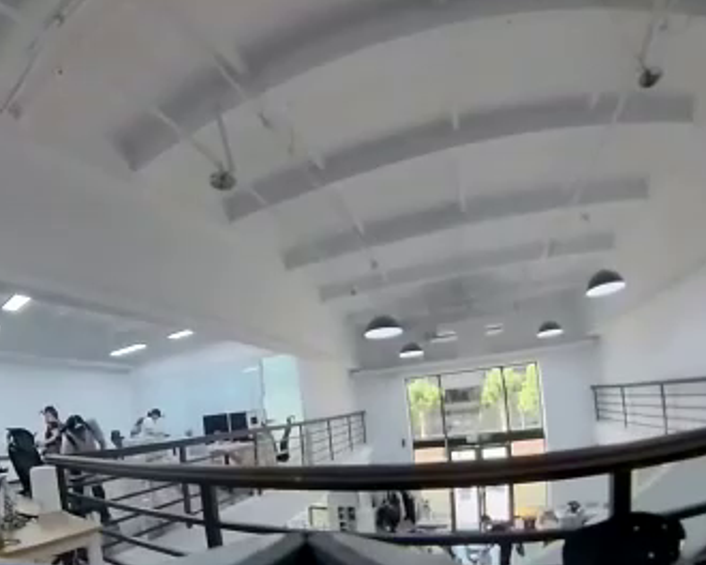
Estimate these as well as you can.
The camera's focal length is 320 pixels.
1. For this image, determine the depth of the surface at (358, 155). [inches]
Depth: 135.5 inches.
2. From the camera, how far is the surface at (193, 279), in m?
Its depth is about 3.196 meters.
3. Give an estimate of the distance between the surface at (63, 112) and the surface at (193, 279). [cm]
Around 193.7 centimeters.
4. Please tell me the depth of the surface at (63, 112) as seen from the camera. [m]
Roughly 1.852 meters from the viewpoint.
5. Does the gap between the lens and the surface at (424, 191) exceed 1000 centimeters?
no
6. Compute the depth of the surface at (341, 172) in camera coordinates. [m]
Around 3.447 meters.
